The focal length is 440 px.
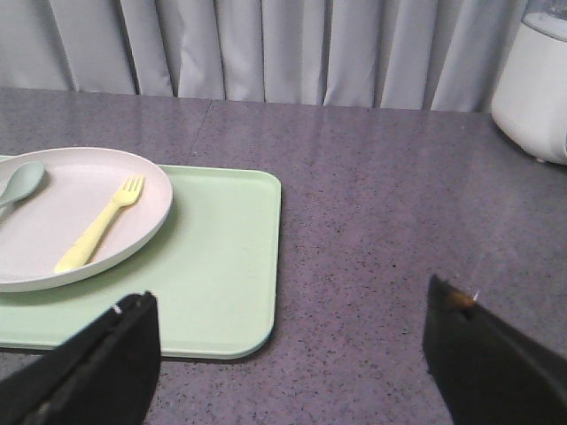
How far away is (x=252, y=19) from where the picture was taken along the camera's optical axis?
2.208 feet

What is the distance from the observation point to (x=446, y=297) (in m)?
0.103

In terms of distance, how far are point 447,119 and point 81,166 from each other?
21.98 inches

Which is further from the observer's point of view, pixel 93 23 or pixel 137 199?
pixel 93 23

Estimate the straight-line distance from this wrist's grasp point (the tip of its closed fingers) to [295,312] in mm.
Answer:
257

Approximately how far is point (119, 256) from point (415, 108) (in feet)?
1.855

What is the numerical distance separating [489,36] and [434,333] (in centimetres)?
70.0

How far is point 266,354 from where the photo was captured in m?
0.330

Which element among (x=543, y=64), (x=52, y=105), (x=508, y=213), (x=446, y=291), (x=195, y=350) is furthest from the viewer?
(x=52, y=105)

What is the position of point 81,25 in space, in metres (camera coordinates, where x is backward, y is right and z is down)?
(-0.702, -0.318, -0.282)

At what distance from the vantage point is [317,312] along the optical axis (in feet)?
1.204

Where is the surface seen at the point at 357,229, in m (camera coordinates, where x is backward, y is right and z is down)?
(-0.464, 0.082, 0.029)

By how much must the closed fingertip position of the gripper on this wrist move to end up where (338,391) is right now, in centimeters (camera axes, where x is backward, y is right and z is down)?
(-19.1, 3.8, 10.1)

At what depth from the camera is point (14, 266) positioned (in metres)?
0.391

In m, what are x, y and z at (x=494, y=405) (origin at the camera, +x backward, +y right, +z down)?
(-0.082, 0.040, 0.038)

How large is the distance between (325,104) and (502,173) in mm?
303

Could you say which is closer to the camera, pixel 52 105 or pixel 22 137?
pixel 22 137

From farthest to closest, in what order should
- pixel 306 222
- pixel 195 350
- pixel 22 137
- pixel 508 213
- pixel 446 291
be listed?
pixel 22 137
pixel 508 213
pixel 306 222
pixel 195 350
pixel 446 291

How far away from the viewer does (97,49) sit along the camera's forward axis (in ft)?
2.373

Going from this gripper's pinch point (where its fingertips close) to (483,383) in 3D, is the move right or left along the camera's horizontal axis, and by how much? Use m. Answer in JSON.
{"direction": "right", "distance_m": 0.036}

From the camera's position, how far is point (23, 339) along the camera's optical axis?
32.6cm

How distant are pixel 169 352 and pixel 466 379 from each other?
10.53 inches

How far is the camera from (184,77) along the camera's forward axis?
0.744m

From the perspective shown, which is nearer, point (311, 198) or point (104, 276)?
point (104, 276)

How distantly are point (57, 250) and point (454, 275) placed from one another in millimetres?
374

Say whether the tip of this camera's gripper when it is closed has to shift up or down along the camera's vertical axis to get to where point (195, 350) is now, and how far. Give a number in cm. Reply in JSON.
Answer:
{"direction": "down", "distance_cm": 7.6}

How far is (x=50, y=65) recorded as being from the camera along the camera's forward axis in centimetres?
74.1
